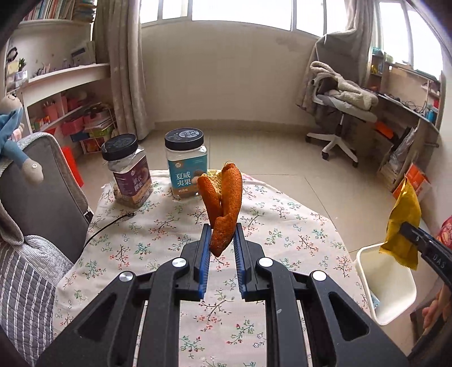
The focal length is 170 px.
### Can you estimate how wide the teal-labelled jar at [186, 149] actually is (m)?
About 0.090 metres, judging by the image.

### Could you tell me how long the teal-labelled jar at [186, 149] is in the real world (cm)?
Approximately 17.4 centimetres.

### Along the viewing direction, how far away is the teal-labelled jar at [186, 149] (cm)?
It's about 36.7 centimetres away.

